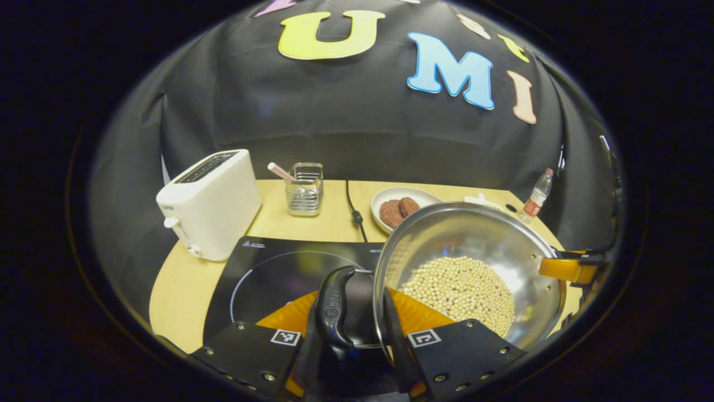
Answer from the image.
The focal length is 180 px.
**Question:** Which is the more faraway one, pixel (299, 151) or pixel (243, 292)?
**Answer:** Pixel (299, 151).

**Question:** What's the depth of pixel (478, 268) in this frame?
**Answer:** Around 7.7 inches.

**Question:** Which of pixel (473, 306) and the black induction cooktop at (267, 273) is at the greater distance from the camera?
**Answer:** The black induction cooktop at (267, 273).

**Question:** What's the distance to the steel pot at (474, 235) from the camera position?
**Answer:** Around 8.5 inches.

